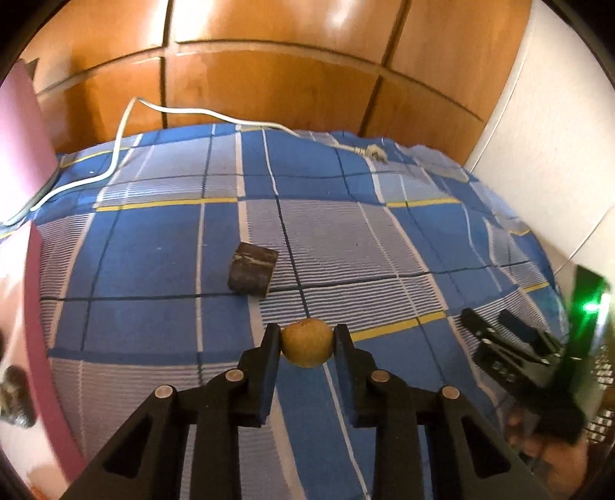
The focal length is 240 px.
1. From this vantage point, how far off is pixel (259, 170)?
Approx. 27.3 centimetres.
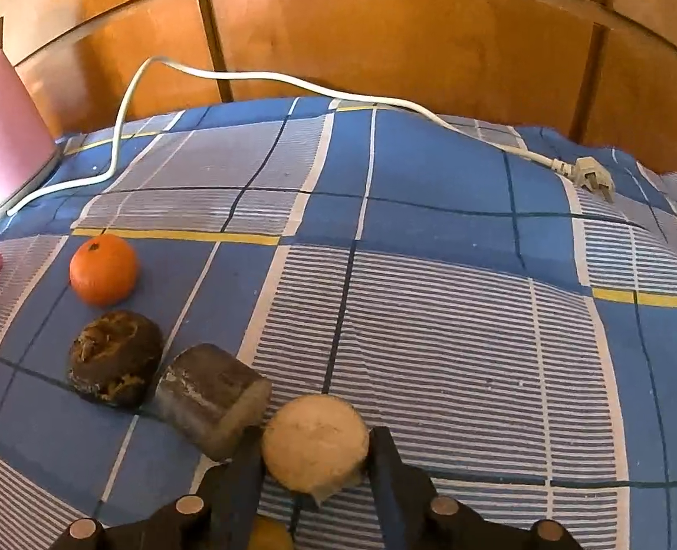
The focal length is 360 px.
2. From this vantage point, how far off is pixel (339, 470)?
Approx. 9.4 centimetres.
